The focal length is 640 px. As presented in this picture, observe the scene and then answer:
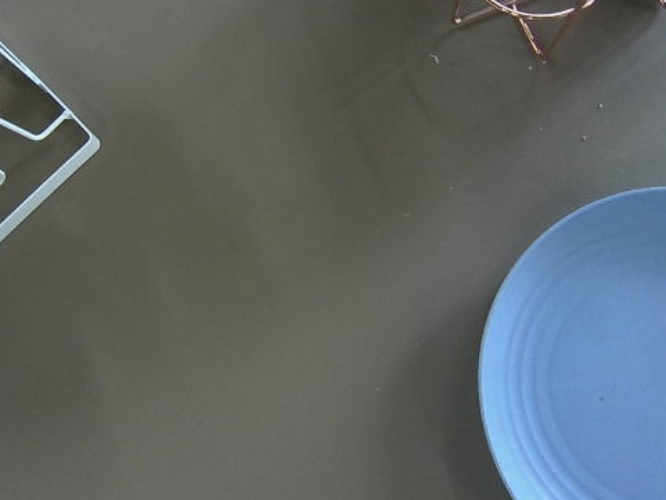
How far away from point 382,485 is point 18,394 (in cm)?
22.5

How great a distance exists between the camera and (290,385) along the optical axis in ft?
1.26

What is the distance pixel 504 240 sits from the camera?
1.306 ft

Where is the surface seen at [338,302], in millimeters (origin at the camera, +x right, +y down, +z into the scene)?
(3, 32, 392)

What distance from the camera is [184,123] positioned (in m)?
0.41

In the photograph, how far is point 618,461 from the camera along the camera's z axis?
0.37 meters

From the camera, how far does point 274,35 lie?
1.379ft

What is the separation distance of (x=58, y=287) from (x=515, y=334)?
0.28m

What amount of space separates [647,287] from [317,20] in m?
0.26

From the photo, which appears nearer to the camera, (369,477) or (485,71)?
(369,477)

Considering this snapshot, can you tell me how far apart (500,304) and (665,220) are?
110 millimetres

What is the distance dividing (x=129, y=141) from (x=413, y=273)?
0.20 m

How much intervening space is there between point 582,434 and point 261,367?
188 millimetres

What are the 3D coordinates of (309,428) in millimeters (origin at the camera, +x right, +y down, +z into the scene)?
(-14, 105, 381)

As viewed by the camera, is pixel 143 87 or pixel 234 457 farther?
pixel 143 87

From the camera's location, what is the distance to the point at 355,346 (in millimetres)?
388

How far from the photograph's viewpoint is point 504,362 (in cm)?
37.1

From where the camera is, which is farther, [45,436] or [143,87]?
[143,87]

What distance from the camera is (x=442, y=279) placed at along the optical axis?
39.4 cm

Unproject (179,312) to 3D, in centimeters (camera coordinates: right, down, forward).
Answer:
(-9.4, 3.8, 39.3)

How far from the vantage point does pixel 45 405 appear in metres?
0.39
